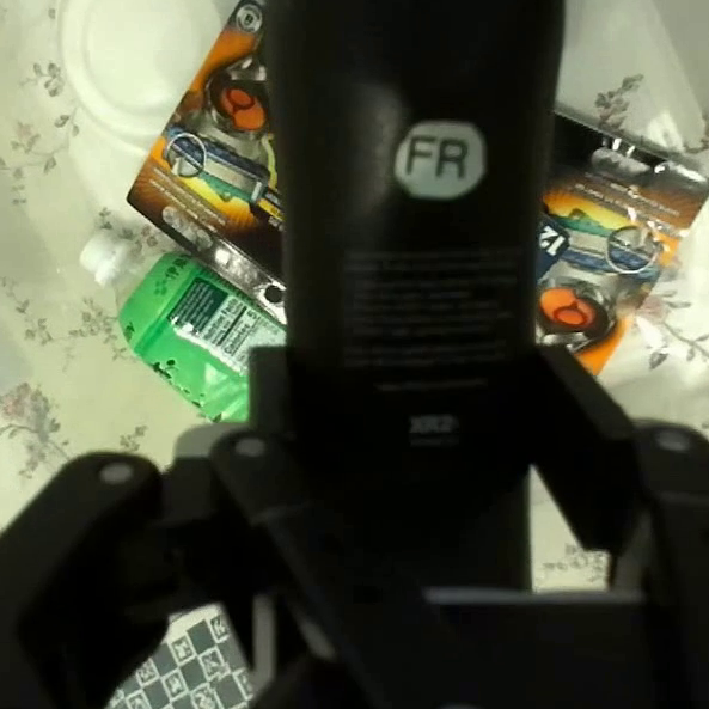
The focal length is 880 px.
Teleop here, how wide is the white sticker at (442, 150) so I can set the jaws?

1.4 centimetres.

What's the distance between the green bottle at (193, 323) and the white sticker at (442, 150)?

36.3 centimetres.

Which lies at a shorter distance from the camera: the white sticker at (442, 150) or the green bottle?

The white sticker.

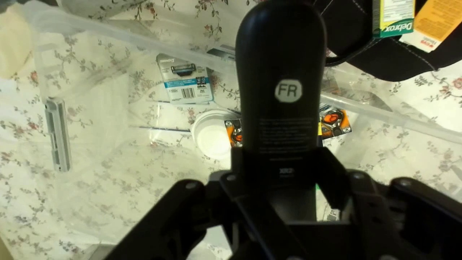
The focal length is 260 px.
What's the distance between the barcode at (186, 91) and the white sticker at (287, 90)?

46.9 centimetres.

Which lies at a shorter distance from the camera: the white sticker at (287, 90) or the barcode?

The white sticker.

